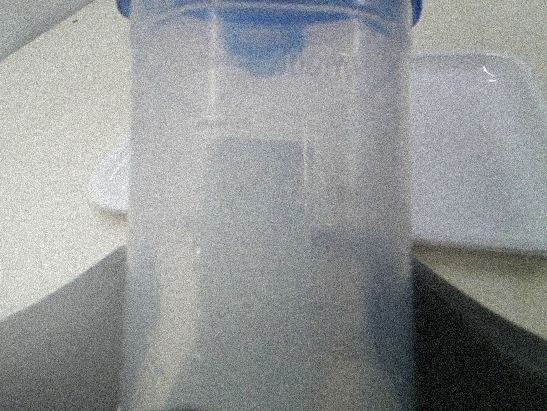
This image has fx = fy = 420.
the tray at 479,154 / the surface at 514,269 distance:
8.0 centimetres
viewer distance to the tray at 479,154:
24.0 centimetres
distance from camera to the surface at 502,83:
29.1 centimetres
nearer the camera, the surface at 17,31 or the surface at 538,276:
the surface at 538,276
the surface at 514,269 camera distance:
18.3 centimetres
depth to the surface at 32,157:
30.2 centimetres
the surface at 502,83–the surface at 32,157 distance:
33.2 centimetres
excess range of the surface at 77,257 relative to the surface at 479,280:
4.1 centimetres
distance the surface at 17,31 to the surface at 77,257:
38.4 centimetres
